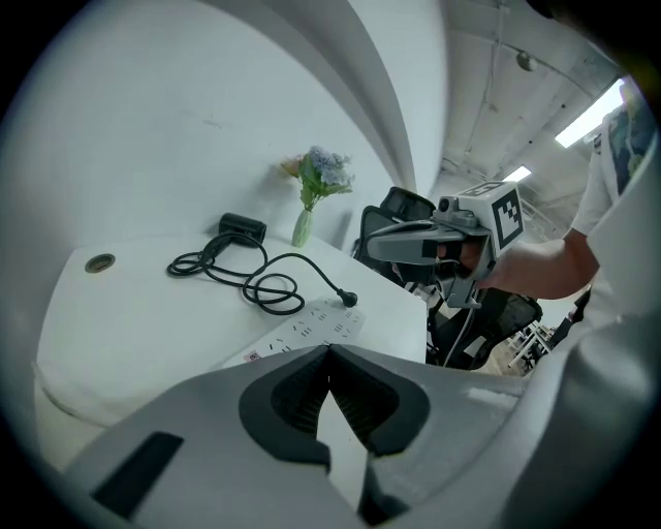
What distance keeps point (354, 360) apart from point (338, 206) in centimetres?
89.5

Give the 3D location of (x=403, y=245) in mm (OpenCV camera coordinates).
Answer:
(77, -20, 155)

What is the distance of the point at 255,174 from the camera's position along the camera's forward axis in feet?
1.363

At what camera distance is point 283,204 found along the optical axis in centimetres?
56.5

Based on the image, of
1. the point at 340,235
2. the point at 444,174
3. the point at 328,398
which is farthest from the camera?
the point at 444,174

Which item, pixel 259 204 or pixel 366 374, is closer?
pixel 366 374

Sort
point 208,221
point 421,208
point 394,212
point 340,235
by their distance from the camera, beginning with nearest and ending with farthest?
point 208,221 < point 421,208 < point 394,212 < point 340,235

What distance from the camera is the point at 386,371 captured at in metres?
0.063

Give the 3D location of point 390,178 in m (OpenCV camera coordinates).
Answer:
(0.590, -0.827, 1.340)

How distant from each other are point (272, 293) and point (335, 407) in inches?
8.30

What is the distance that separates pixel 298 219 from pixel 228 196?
0.744ft

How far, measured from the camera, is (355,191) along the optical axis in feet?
3.145

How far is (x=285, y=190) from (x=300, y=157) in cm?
15.8

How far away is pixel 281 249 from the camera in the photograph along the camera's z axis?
1.556 ft

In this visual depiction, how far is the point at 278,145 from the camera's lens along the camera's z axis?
0.417 m

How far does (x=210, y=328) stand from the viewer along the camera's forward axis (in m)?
0.171

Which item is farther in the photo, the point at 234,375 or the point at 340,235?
the point at 340,235

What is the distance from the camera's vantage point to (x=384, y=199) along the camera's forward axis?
947 mm

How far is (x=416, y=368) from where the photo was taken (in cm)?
6.1

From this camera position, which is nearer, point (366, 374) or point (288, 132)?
point (366, 374)

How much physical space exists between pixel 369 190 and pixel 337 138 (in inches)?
22.87

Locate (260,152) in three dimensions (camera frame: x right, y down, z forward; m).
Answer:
(-0.207, -0.336, 0.389)

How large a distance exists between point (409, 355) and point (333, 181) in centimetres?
44.6
